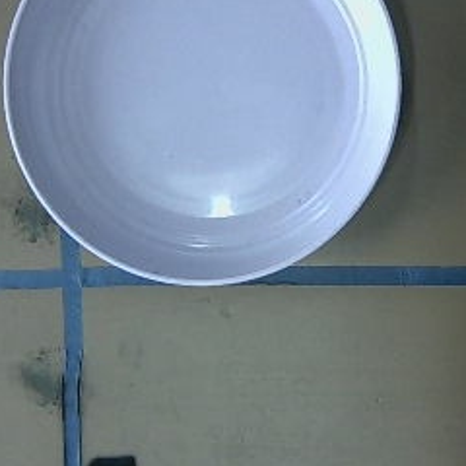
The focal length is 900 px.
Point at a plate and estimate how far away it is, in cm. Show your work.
Location: (200, 84)
Edge pixels: (3, 104), (401, 64)
Size in the image = sqrt((401 - 3)^2 + (104 - 64)^2) = 400 px
True size ≈ 19.9 cm
Distance = focal length * true size / size in the image = 900 * 19.9 / 400 = 44.8 cm
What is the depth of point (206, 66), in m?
0.463
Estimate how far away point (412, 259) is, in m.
0.460
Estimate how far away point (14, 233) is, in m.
0.474
